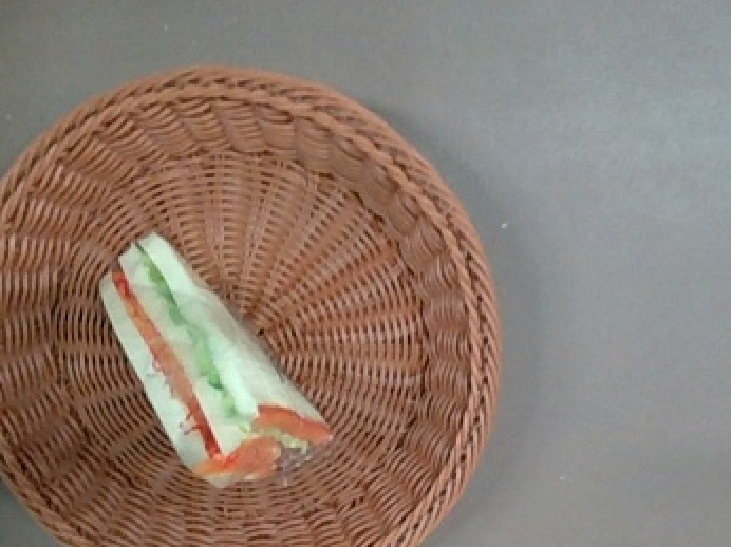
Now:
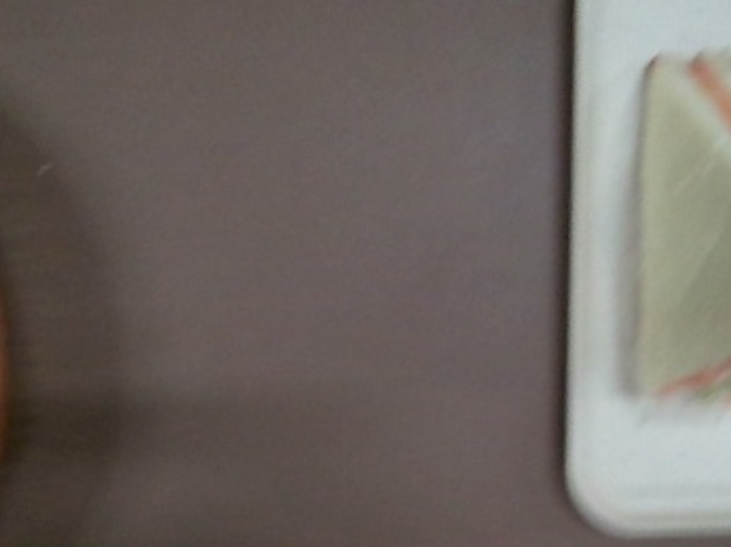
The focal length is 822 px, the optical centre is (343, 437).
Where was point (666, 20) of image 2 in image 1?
out of view
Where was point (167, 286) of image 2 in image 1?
[592, 323]
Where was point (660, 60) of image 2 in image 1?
out of view
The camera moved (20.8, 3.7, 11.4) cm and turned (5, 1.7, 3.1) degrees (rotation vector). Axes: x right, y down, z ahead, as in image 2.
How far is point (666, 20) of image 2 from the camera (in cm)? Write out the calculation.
In image 1: out of view, so can't triangulate
Depth by eye ≈ 34.5 cm
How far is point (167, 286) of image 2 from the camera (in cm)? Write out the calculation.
In image 1: (592, 323)
Lens distortion: small
Corrected for the turn = (592, 323) rotated by (-5, -1.7, -3.1) degrees = (559, 384)
Disparity in x = 559 - 167 = 392 px
Pixels from centre = 559 - 343 = 216 px
Depth = (focal length · move right - pixels from centre · move ahead) / disparity = (822 · 20.8 - 216 · 11.4) / 392 = (17097.6 - 2462.4) / 392 = 14635.2 / 392 = 37.3 cm
